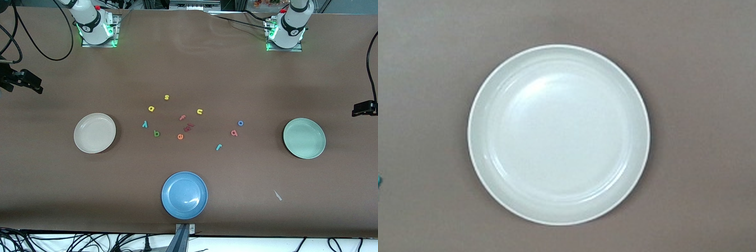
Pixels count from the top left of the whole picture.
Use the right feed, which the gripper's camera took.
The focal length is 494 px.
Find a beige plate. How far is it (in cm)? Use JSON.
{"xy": [559, 132], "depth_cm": 55.7}
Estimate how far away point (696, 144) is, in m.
0.562
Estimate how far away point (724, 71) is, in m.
0.551
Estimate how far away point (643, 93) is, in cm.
55.6
